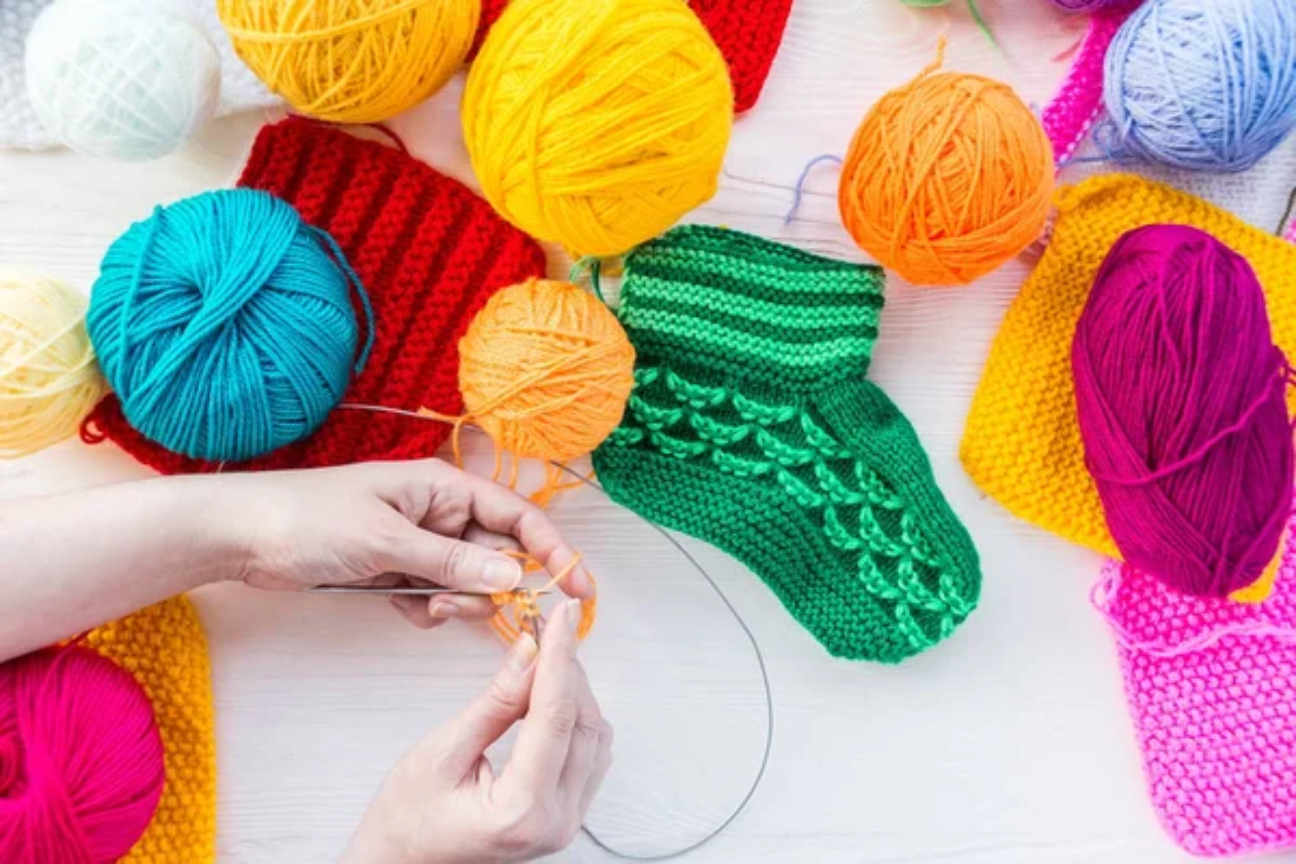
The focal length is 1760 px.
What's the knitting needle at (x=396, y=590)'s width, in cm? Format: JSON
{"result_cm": 0.4}
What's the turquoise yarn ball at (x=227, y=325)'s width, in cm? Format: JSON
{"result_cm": 11.0}
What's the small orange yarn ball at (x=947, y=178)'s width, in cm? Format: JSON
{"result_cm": 8.6}
